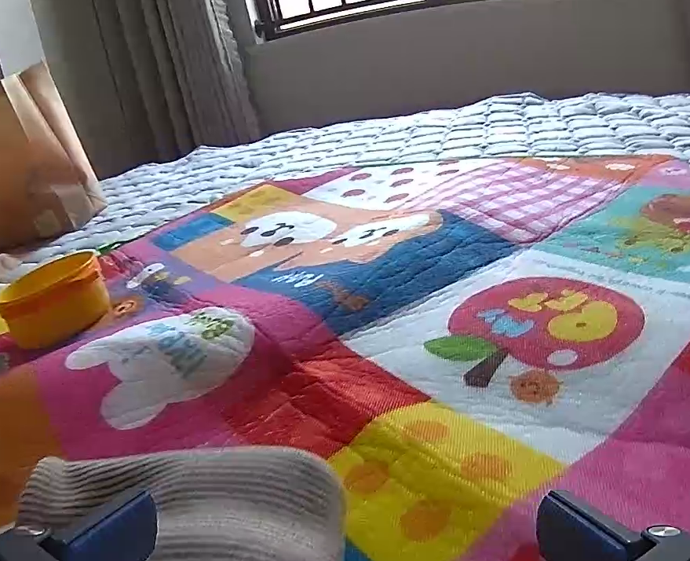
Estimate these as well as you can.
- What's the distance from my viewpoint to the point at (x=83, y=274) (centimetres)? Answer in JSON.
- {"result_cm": 54.7}
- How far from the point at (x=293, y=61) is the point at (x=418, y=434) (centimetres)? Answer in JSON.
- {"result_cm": 209.3}
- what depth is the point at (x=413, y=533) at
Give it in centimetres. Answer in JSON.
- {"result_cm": 22.9}
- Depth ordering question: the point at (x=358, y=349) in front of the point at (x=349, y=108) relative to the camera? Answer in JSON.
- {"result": true}
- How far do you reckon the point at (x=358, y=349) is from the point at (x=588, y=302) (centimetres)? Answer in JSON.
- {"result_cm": 16.2}
